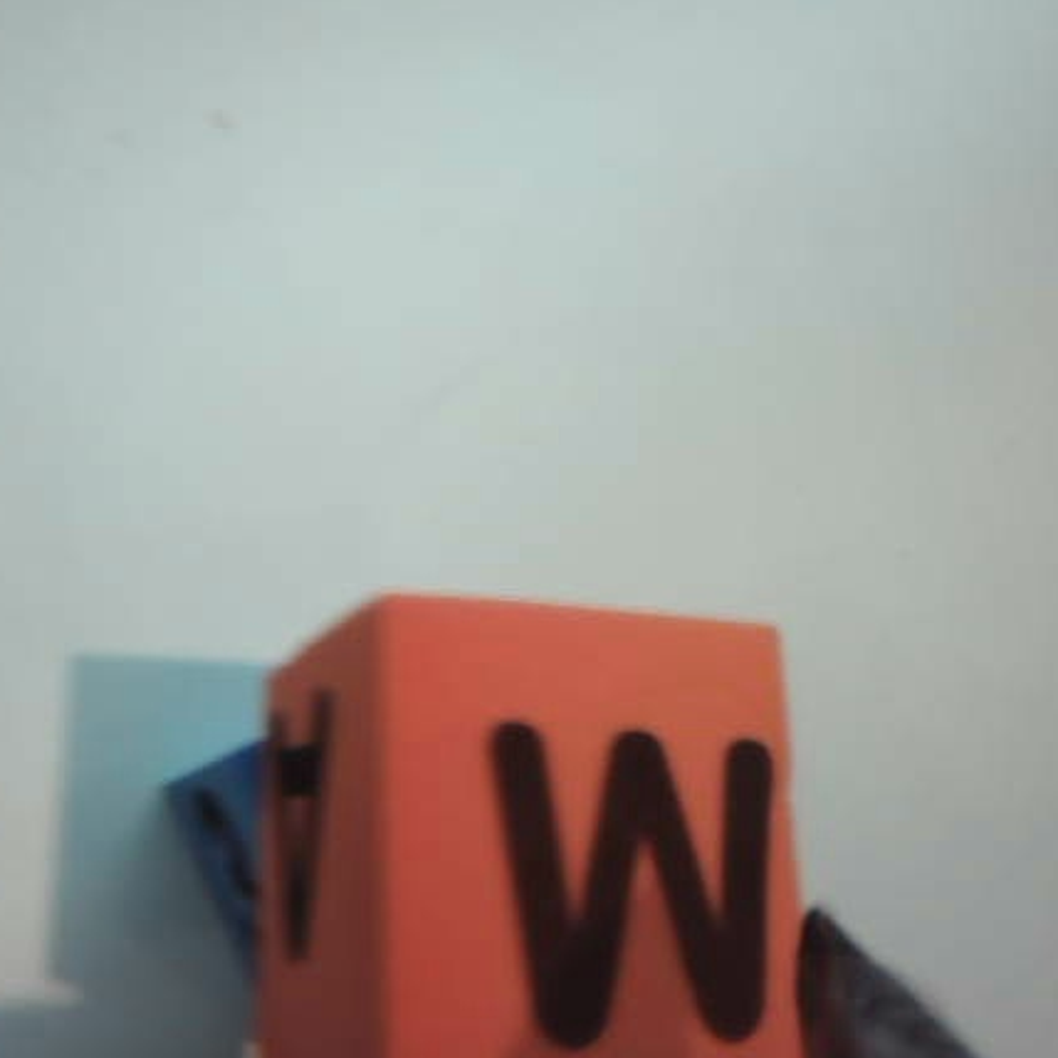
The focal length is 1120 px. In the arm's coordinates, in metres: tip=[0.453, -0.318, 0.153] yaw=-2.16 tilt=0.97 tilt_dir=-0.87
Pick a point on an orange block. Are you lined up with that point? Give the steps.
Orange block: pixel (537, 878)
Spot straight below the gripper: (154, 971)
Error right in the picture ≈ 0.021 m
Error up in the picture ≈ 0.008 m
Picture right, in the arm's axes = (cos(yaw), sin(yaw)) = (cos(-2.16), sin(-2.16)) = (-0.556, -0.831)
Picture up, in the arm's axes = (-sin(yaw), cos(yaw)) = (0.831, -0.556)
Move = error right * picture right + error up * picture up = 0.021 * (-0.556, -0.831) + 0.008 * (0.831, -0.556) = (-0.005, -0.022) m
New position = tip + move = (0.453, -0.318) + (-0.005, -0.022) = (0.448, -0.340) m
Length of the move = sqrt((-0.005)^2 + (-0.022)^2) = 0.023 m
Lined up (within 0.02 m)? 0.023 >= 0.02, so no
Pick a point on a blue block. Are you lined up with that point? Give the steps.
Blue block: pixel (223, 836)
Spot straight below the gripper: (154, 971)
Error right in the picture ≈ 0.004 m
Error up in the picture ≈ 0.019 m
Picture right, in the arm's axes = (cos(yaw), sin(yaw)) = (cos(-2.16), sin(-2.16)) = (-0.556, -0.831)
Picture up, in the arm's axes = (-sin(yaw), cos(yaw)) = (0.831, -0.556)
Move = error right * picture right + error up * picture up = 0.004 * (-0.556, -0.831) + 0.019 * (0.831, -0.556) = (0.014, -0.014) m
New position = tip + move = (0.453, -0.318) + (0.014, -0.014) = (0.467, -0.332) m
Length of the move = sqrt(0.014^2 + (-0.014)^2) = 0.01980 m
Lined up (within 0.02 m)? 0.01980 < 0.02, so yes
